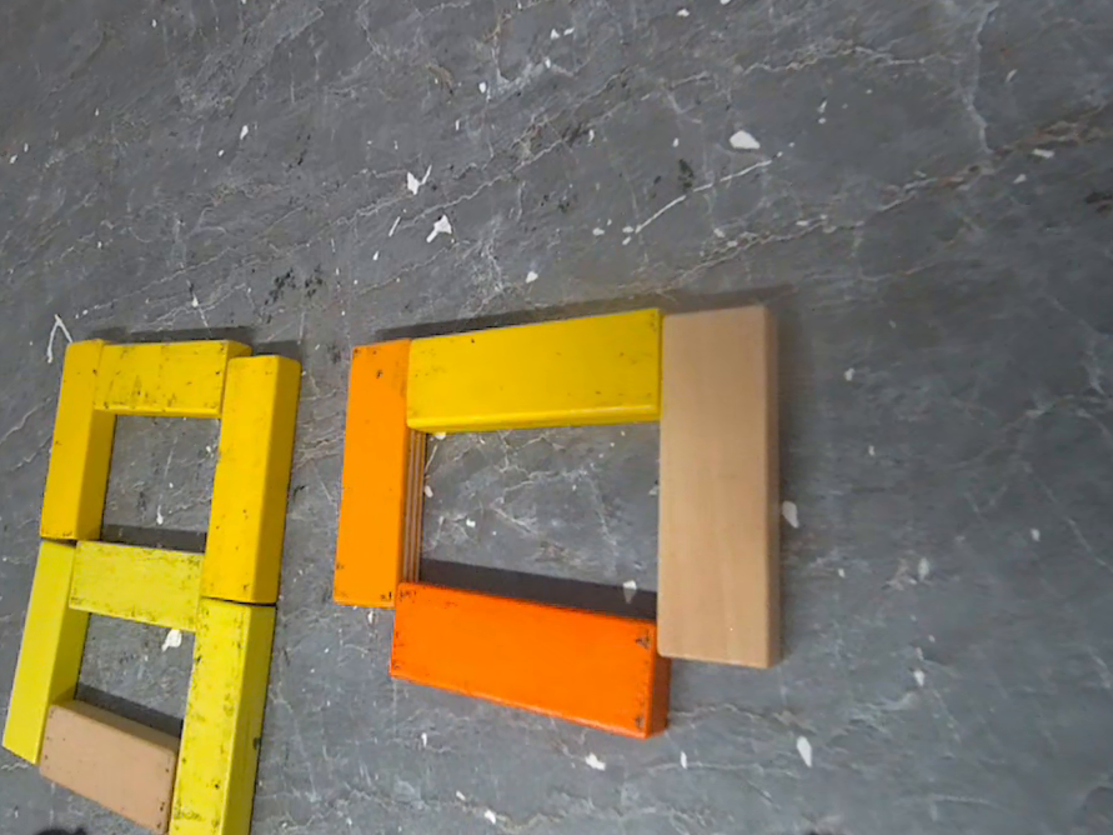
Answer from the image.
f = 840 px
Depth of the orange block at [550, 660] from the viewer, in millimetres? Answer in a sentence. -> The depth of the orange block at [550, 660] is 246 mm.
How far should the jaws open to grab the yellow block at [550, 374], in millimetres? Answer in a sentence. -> Side to side, the width of the yellow block at [550, 374] is about 31 mm.
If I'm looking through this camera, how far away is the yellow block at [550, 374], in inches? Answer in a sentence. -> The yellow block at [550, 374] appears at a camera distance of 10.3 in.
